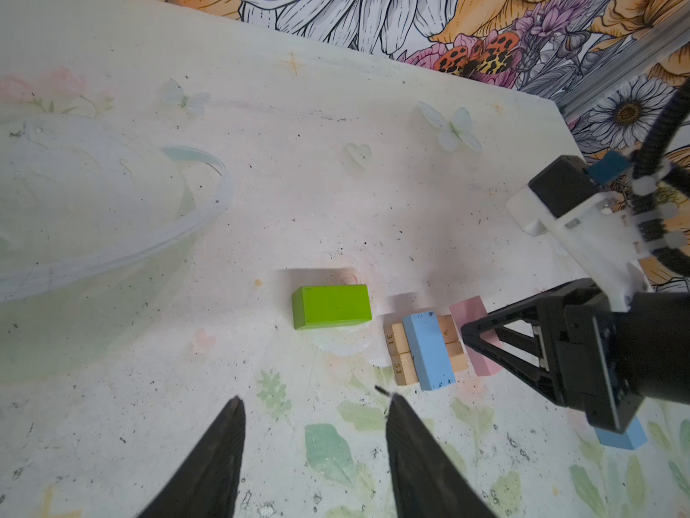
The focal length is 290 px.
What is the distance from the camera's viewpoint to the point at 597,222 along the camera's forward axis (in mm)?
192

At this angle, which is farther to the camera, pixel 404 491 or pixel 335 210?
pixel 335 210

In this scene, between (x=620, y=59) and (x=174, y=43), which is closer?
(x=174, y=43)

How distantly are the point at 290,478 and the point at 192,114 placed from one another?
1.008 feet

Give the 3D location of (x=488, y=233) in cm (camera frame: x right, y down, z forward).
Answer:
(18.7, -3.2, 40.2)

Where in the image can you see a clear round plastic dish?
(201, 215)

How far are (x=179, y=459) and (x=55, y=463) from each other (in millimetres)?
67

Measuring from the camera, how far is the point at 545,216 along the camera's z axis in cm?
20.3

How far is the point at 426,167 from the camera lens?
0.392m

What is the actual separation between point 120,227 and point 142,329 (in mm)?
78

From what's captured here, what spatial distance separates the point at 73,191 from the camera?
0.204 metres

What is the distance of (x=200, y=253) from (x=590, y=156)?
0.811 metres

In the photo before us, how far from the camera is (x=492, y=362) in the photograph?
266mm

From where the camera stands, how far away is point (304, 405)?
0.763 feet

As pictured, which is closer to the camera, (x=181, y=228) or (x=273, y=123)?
(x=181, y=228)

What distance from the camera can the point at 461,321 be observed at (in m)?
0.277

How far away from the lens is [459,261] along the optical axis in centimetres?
36.2

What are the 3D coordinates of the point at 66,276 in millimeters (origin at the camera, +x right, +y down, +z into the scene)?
(-196, 11, 187)
